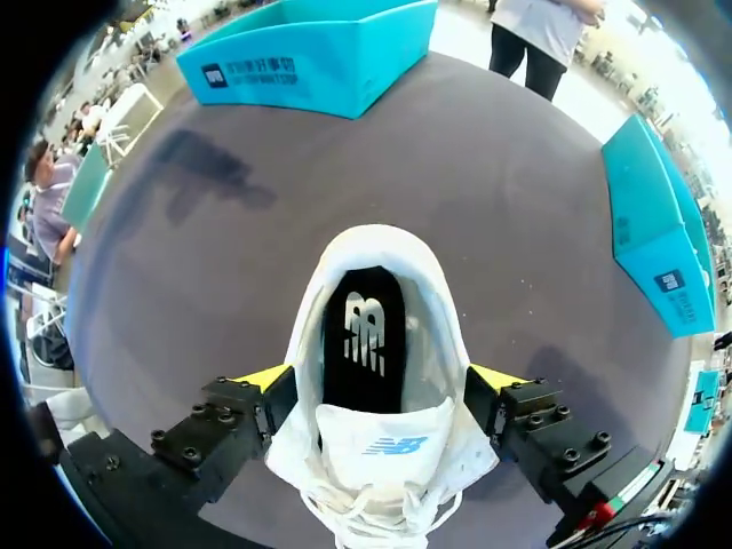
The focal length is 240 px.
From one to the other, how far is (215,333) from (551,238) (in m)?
0.38

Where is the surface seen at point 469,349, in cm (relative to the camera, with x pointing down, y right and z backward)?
(6.1, 7.8, -19.9)

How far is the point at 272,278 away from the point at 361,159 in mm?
155

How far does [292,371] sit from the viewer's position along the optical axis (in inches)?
3.98

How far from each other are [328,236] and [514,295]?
187mm

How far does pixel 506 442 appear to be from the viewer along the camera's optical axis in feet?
0.20

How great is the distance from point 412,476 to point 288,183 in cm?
27.7

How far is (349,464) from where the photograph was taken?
11.1cm

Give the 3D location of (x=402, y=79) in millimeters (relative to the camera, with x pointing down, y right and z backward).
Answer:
(-320, 31, -282)

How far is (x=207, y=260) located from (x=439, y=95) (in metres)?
0.38

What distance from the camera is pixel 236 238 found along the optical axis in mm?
214

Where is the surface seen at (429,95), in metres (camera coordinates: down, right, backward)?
(-0.274, 0.070, -0.273)

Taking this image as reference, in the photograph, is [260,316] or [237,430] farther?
[260,316]

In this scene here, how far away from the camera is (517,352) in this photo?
19.9cm

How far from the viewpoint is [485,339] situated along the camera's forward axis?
201 mm

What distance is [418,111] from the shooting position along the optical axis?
0.26 m

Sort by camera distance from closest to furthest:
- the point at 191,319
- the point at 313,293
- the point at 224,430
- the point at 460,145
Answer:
the point at 224,430, the point at 313,293, the point at 191,319, the point at 460,145

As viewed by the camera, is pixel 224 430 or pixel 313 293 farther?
pixel 313 293

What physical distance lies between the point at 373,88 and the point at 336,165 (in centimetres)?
12.6

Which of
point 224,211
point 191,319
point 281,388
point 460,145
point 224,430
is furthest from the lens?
point 460,145

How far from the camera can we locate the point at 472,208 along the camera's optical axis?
0.752ft

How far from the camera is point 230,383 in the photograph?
7.2cm

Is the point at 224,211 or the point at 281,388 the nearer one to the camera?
the point at 281,388
